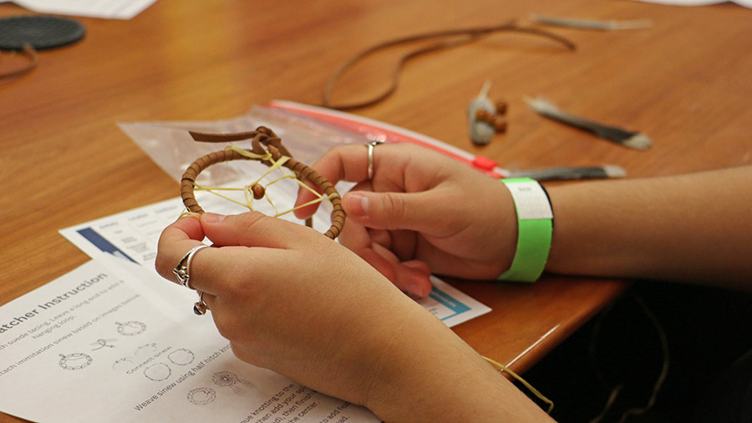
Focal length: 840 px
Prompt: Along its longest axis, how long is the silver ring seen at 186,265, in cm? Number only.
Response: 1.8

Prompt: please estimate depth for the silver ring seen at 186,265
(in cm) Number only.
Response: 35.0

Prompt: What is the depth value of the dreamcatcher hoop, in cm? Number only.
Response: 42.8

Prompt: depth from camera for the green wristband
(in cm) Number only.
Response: 45.4

